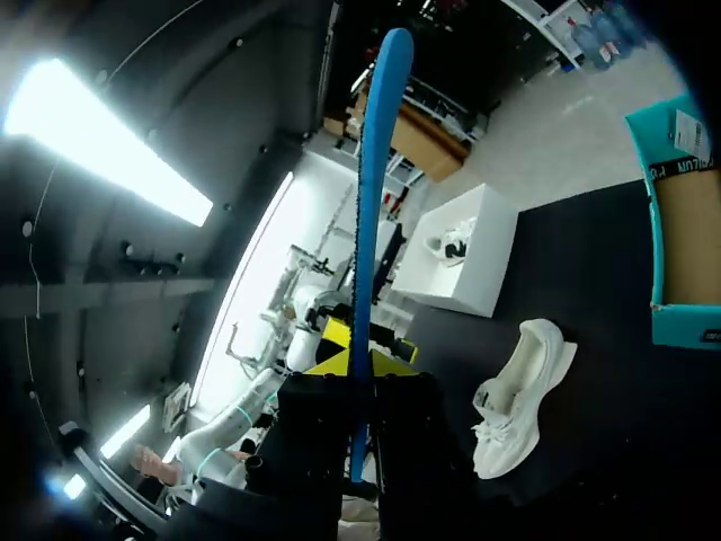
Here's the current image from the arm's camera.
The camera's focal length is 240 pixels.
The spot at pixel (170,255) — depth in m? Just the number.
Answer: 2.93
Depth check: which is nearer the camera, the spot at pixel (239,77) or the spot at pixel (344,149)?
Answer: spot at pixel (239,77)
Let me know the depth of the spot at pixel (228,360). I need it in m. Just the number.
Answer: 4.51
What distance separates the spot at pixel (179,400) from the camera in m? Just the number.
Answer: 3.38
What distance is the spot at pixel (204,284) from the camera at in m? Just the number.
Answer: 4.06
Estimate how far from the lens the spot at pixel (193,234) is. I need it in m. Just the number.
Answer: 3.46
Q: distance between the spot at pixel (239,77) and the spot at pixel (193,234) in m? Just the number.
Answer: 2.75
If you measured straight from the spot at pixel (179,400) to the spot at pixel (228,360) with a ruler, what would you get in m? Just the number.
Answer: 1.63
